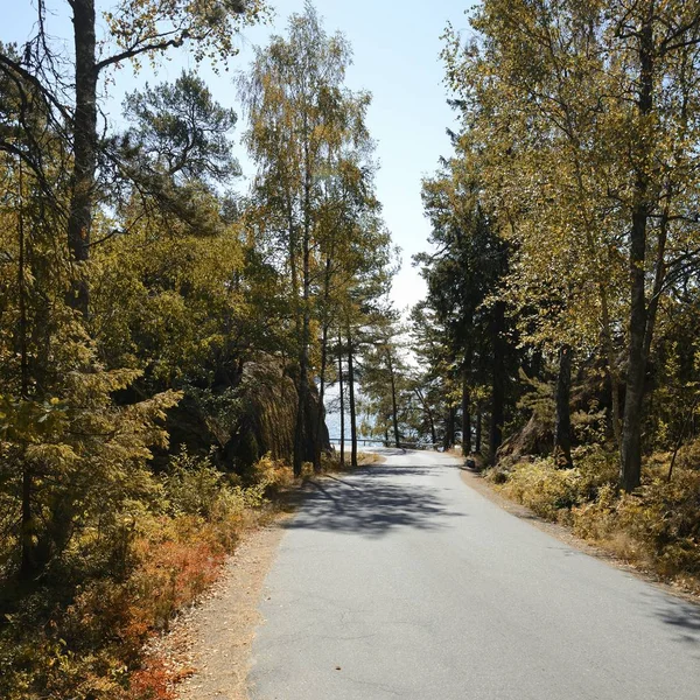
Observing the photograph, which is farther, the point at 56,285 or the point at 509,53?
the point at 509,53

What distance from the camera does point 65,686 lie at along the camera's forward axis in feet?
15.6

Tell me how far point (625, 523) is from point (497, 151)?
26.7 feet

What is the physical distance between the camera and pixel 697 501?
9.95 meters

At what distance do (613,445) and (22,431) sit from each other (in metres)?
15.6

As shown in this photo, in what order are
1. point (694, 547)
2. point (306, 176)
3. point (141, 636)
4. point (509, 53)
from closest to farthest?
point (141, 636) → point (694, 547) → point (509, 53) → point (306, 176)

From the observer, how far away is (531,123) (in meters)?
13.7

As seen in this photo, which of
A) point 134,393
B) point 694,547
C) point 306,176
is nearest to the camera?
point 694,547

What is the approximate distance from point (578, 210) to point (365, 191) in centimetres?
1234

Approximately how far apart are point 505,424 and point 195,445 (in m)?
15.5

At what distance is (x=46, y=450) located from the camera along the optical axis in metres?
5.32

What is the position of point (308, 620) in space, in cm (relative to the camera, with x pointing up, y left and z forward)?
(-292, 45, 651)

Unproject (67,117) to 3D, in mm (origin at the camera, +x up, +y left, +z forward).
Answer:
(2107, 2561, 5441)

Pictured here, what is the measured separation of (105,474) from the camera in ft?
20.7

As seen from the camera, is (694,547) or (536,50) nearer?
(694,547)

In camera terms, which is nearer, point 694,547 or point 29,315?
point 29,315

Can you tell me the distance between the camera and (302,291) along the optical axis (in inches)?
933

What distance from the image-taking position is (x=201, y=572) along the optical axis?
26.3 ft

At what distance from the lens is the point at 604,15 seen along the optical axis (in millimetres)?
12141

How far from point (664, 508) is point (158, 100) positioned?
23.5 m

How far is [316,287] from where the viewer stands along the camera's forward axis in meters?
26.2

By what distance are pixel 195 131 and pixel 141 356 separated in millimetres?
14781

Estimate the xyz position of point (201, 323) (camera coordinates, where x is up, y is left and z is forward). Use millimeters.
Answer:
(708, 4013, 16219)
